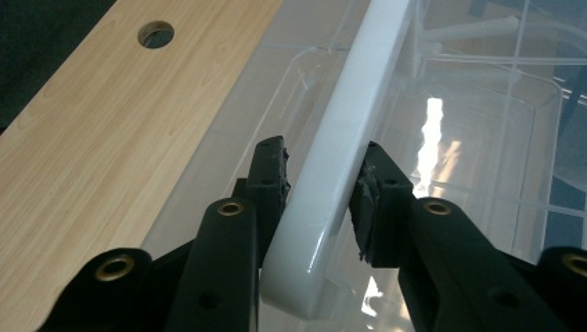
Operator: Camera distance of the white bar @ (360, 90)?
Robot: That's 10.1 cm.
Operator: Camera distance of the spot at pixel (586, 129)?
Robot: That's 36.9 cm.
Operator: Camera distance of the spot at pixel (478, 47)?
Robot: That's 40.5 cm.
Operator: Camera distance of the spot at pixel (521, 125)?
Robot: That's 36.5 cm.
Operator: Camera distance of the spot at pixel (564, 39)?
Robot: That's 41.3 cm.
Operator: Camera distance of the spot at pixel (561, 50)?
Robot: That's 40.7 cm.
